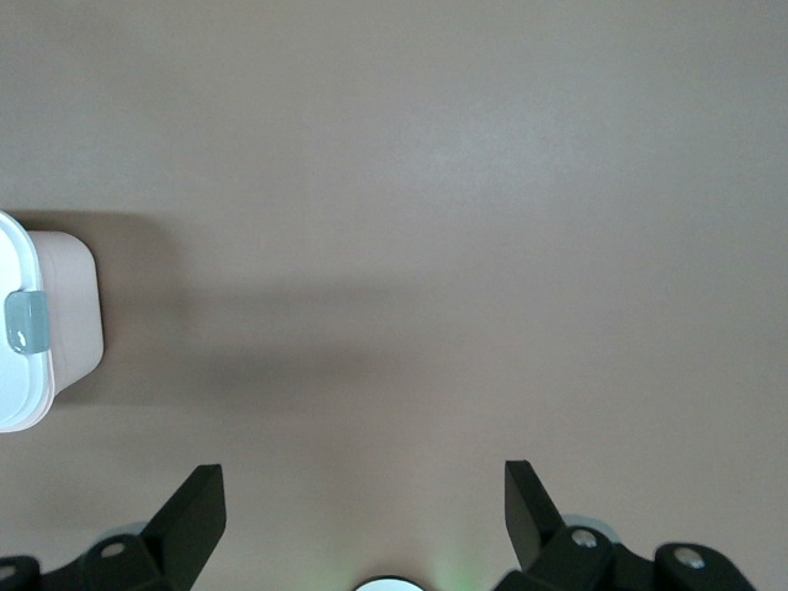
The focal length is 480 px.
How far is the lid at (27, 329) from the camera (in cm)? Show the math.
Physical span ≈ 21.5 cm
Endpoints: (27, 234), (27, 427)
Span in pixels = 427 - 234 = 193 px
Depth = focal length · physical span / span in pixels = 480 · 21.5 / 193 = 53.5 cm
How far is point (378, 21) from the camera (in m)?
0.559
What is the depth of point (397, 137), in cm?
58.4
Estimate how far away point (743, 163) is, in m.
0.574
